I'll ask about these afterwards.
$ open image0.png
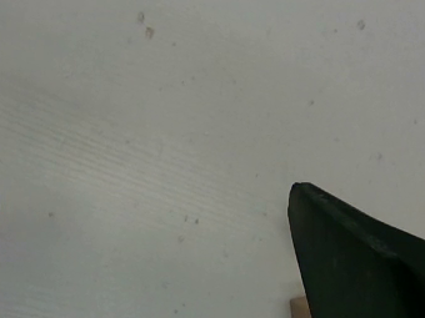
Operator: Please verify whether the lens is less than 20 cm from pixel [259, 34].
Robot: No
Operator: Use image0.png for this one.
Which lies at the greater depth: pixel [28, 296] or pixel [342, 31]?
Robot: pixel [342, 31]
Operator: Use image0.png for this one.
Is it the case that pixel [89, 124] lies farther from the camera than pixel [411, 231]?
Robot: No
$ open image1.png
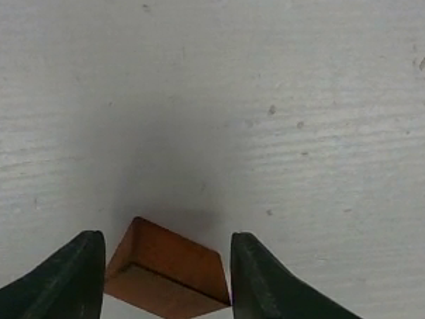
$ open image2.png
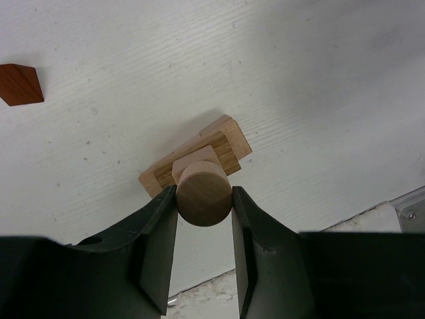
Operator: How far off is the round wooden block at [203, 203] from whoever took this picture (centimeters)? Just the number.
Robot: 13.2
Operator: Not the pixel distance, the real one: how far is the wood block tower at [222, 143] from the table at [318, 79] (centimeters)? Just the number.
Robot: 12.4
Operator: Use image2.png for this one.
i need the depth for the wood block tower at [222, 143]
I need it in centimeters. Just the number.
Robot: 19.0
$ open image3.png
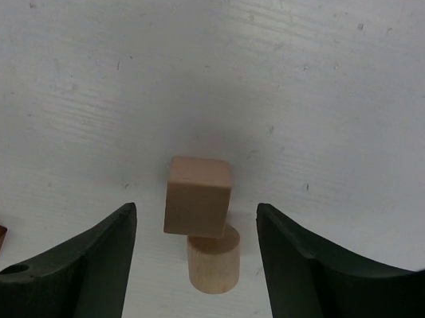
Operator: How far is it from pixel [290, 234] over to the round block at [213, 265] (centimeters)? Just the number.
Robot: 7.4
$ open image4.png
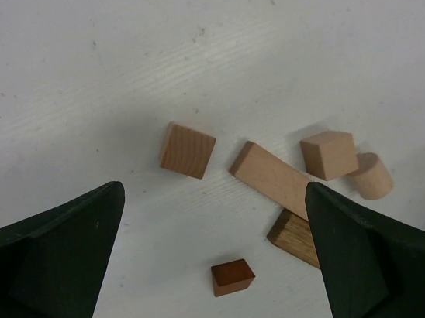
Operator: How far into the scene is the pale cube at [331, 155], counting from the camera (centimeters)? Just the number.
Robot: 21.6
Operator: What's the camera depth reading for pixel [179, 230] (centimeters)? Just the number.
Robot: 23.4
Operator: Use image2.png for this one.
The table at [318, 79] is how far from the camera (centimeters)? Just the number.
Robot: 24.3
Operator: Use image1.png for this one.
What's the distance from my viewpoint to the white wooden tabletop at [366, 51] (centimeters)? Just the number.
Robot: 15.5
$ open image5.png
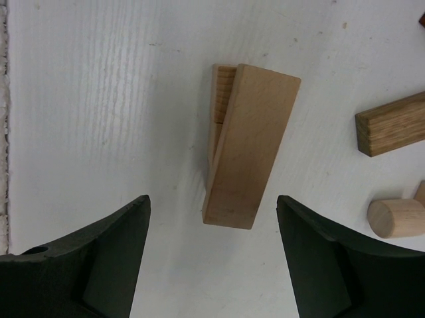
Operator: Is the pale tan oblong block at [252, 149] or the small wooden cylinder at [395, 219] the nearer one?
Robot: pale tan oblong block
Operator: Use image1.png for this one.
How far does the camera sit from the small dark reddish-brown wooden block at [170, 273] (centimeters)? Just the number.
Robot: 14.9
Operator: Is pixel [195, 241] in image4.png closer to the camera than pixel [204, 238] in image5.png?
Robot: No
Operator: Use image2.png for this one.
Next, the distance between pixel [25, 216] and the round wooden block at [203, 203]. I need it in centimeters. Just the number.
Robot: 21.0
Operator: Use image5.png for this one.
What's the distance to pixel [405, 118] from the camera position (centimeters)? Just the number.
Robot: 17.2
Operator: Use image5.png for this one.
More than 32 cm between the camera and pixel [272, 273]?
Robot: No
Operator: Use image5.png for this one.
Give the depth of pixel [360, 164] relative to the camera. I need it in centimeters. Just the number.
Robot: 19.8
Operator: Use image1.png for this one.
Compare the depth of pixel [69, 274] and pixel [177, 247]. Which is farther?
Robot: pixel [177, 247]
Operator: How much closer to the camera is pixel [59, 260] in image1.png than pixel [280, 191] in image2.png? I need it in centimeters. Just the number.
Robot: 15.1
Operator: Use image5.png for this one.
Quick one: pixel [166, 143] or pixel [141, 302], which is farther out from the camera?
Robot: pixel [141, 302]
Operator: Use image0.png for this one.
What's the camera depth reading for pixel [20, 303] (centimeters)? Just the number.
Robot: 27.1
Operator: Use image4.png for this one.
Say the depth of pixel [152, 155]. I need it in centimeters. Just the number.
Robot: 21.9
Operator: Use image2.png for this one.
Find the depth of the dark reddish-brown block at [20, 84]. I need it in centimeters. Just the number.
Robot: 20.4
